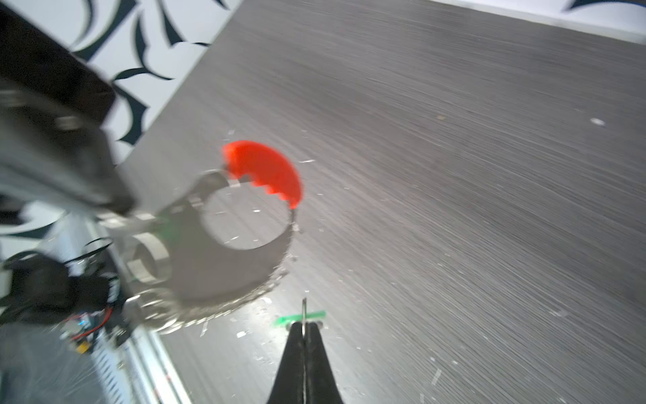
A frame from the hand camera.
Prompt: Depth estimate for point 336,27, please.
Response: 43.9 centimeters

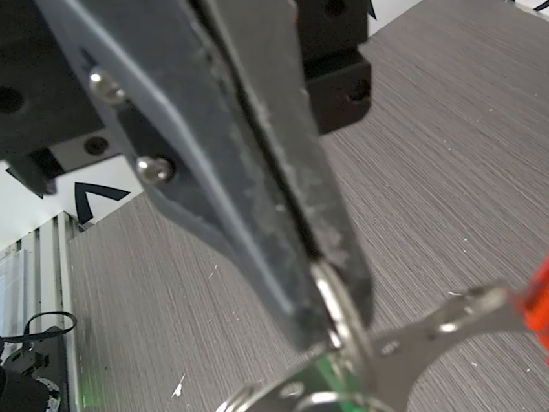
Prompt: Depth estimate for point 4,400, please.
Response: 47.1 centimeters

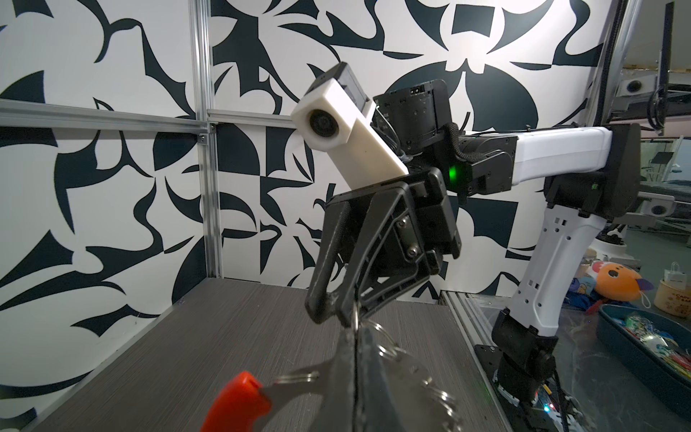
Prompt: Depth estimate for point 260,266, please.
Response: 78.4 centimeters

